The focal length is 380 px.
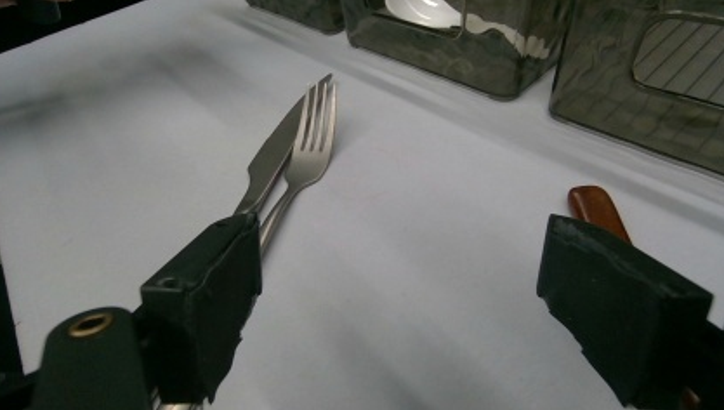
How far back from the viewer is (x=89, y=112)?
0.993 feet

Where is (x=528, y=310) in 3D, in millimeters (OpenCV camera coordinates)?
(60, 38, 136)

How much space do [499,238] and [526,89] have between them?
11.3 cm

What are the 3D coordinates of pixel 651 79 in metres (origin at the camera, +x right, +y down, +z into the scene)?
(0.124, -0.054, 0.160)

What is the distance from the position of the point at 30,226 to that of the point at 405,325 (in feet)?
0.740

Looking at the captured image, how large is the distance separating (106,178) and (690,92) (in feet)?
1.012

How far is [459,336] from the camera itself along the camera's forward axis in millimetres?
134

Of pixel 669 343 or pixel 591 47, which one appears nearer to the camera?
pixel 669 343

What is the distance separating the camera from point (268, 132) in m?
0.239

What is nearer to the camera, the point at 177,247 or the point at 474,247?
the point at 474,247

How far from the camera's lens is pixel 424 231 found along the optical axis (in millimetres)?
167

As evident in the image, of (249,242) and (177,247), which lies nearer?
(249,242)

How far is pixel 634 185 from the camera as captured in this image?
165 mm

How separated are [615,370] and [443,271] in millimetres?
83

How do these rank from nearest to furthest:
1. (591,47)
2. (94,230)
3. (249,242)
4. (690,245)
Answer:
(249,242)
(690,245)
(591,47)
(94,230)

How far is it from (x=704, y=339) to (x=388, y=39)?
0.809 feet

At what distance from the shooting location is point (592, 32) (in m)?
0.165

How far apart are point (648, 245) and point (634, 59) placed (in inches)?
3.11

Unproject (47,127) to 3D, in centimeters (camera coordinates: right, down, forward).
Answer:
(-24.9, -6.1, 29.7)

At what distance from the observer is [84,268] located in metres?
0.188

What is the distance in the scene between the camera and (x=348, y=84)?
26.2 centimetres

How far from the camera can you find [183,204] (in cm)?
20.8

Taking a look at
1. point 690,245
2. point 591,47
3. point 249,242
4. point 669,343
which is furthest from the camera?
point 591,47
